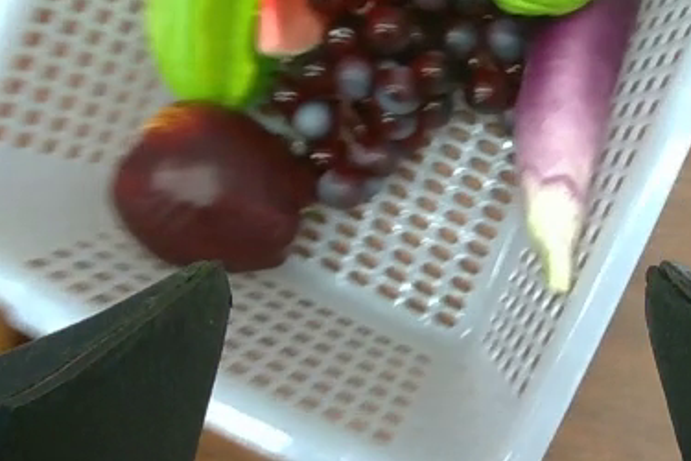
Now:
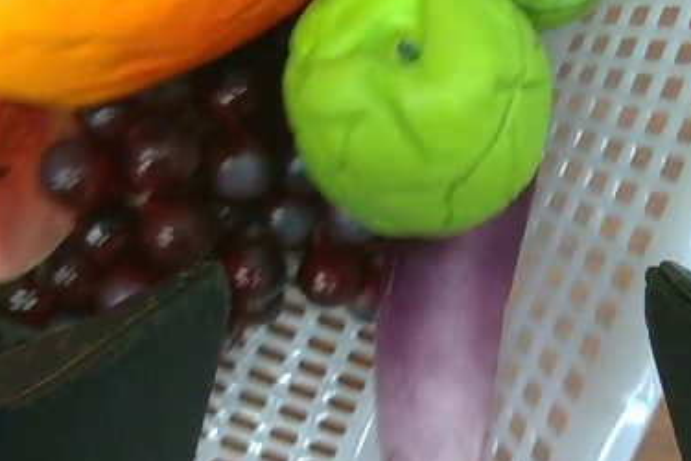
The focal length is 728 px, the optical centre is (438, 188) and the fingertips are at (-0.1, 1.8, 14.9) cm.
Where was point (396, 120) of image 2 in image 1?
out of view
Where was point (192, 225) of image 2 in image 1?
[396, 24]
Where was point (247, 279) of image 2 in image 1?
[431, 70]
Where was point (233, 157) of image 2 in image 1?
out of view
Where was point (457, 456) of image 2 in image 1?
[571, 167]
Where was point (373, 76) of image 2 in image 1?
out of view
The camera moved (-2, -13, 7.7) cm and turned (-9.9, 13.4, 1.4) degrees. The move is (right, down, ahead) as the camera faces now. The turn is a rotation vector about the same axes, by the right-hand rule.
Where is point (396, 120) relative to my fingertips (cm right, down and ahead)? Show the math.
Same point in image 1: out of view, so can't triangulate
Estimated depth: about 15.5 cm
Right of the camera = (x - centre x) * depth / focal length = (396 - 438) * 15.5 / 728 = -0.9 cm
Down from the camera = (y - centre y) * depth / focal length = (120 - 188) * 15.5 / 728 = -1.4 cm
From the fingertips = (right, down, depth) - fingertips = (-0.9, -1.4, 15.5) - (-0.1, 1.8, 14.9) = (-0.8, -3.2, 0.6) cm
Would closing now pinch that exact spot? no
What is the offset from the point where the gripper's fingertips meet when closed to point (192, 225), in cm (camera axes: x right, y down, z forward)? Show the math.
Same point in image 1: (396, 24)
Lens distortion: small
Without the rotation = (396, 24) rotated by (9.9, -13.4, -1.4) degrees = (205, -123)
Parallax in y = -123 - 225 = -348 px
Pixels from centre = -123 - 188 = -311 px
Depth = (focal length * move down - pixels from centre * move ahead) / parallax = (728 * (-13) - (-311) * 7.7) / (-348) = (-9464 - (-2394.7)) / (-348) = -7069.3 / (-348) = 20.3 cm
Right of the camera = (x - centre x) * depth / focal length = (192 - 438) * 20.3 / 728 = -6.9 cm
Down from the camera = (y - centre y) * depth / focal length = (225 - 188) * 20.3 / 728 = 1.0 cm
From the fingertips = (right, down, depth) - fingertips = (-6.9, 1.0, 20.3) - (-0.1, 1.8, 14.9) = (-6.8, -0.8, 5.4) cm
Would closing now pinch that exact spot? no
